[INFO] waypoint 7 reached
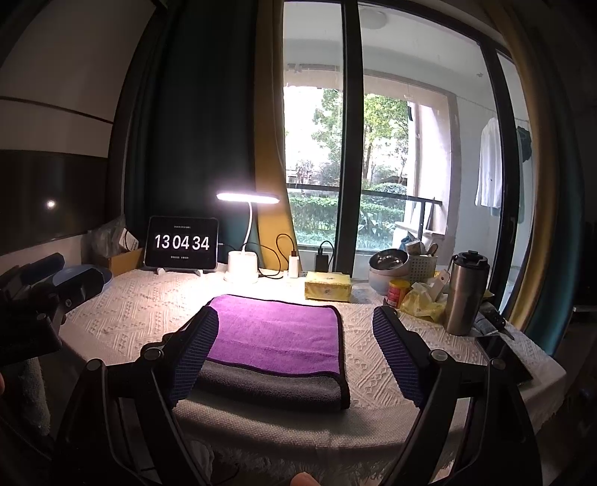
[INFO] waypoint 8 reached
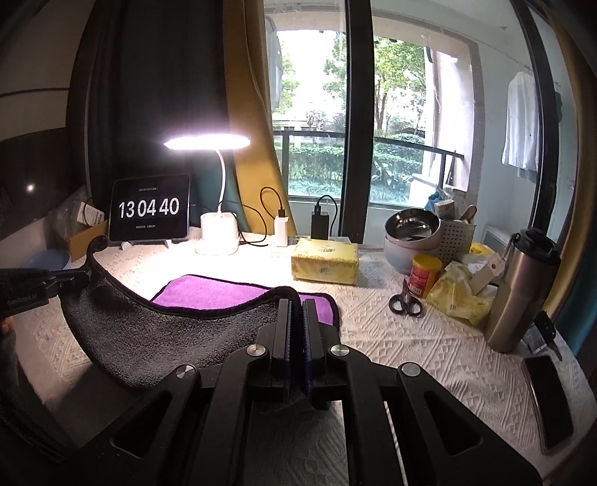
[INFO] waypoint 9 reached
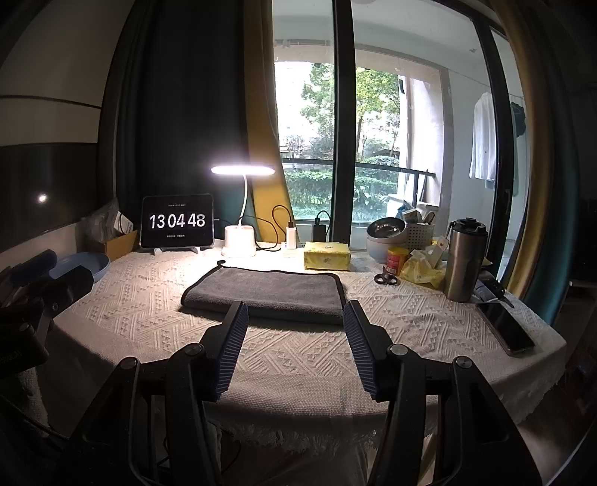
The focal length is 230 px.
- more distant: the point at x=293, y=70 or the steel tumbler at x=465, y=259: the point at x=293, y=70
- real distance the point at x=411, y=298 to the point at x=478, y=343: 18.4 cm
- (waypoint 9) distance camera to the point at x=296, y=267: 60.7 cm
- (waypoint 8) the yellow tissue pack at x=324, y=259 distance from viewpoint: 39.6 cm
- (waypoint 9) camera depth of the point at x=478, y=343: 25.9 cm
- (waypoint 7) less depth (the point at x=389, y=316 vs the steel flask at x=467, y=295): the point at x=389, y=316
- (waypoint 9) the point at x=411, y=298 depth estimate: 42.9 cm
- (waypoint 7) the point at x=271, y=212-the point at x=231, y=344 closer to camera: the point at x=231, y=344
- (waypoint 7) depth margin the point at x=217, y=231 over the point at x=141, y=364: 67.5 cm
